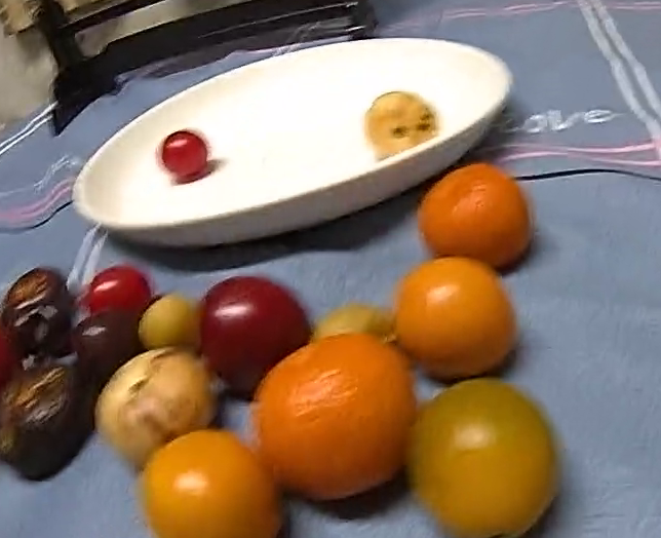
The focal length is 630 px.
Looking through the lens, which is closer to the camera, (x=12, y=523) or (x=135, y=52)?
(x=12, y=523)

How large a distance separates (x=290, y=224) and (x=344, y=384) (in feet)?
0.43

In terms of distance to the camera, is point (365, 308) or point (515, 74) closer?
point (365, 308)

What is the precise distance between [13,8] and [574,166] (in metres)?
1.48

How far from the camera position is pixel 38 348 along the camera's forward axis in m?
0.27

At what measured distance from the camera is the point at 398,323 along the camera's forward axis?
0.647ft

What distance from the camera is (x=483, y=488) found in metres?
0.13

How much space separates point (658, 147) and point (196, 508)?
27.3 centimetres

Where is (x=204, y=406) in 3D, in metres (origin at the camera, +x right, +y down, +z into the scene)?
(-0.040, 0.042, 0.192)

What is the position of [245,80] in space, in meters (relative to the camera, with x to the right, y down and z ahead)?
(-0.064, -0.146, 0.465)

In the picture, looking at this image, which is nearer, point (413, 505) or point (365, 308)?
point (413, 505)

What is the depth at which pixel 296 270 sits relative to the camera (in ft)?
0.88

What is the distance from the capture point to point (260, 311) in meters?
0.20

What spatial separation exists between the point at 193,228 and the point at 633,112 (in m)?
0.25

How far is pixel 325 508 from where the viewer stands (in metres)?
0.17

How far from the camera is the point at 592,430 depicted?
16.5cm

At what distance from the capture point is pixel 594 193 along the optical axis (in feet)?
0.87

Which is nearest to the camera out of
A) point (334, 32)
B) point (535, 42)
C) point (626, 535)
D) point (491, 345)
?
point (626, 535)

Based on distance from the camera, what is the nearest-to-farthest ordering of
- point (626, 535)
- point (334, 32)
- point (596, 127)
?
point (626, 535) < point (596, 127) < point (334, 32)

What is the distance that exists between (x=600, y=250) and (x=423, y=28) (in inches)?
15.95

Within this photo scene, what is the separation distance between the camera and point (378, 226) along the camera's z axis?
0.29m

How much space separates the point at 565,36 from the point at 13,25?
4.421 feet

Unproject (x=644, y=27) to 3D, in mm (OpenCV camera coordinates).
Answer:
(250, -218, 458)
